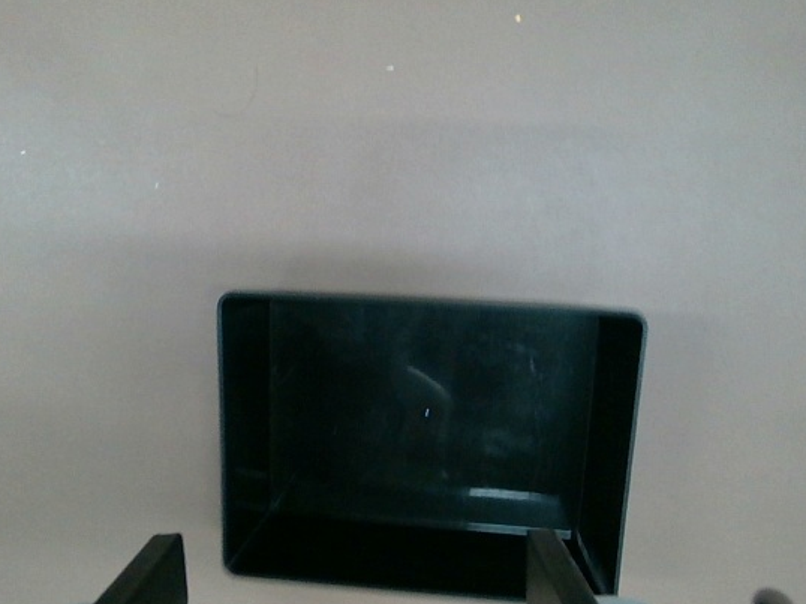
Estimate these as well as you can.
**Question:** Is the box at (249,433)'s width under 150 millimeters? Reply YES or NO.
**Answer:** NO

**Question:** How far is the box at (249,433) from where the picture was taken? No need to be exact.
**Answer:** 53 centimeters

